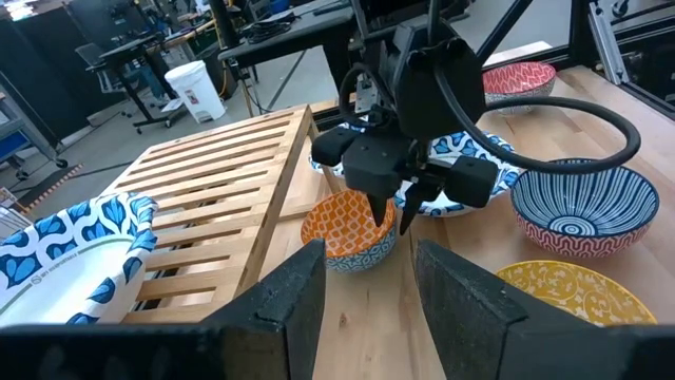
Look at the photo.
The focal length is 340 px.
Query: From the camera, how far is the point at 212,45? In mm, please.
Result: Approximately 4150 millimeters
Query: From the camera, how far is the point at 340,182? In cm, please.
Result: Approximately 56.8 centimeters
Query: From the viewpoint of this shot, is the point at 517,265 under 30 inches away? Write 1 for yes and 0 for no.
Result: 1
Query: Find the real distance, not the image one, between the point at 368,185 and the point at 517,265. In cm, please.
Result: Approximately 14.6 centimeters
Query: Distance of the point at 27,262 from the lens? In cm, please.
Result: Approximately 27.0 centimeters
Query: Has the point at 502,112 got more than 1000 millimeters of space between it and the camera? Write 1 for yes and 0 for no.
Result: 0
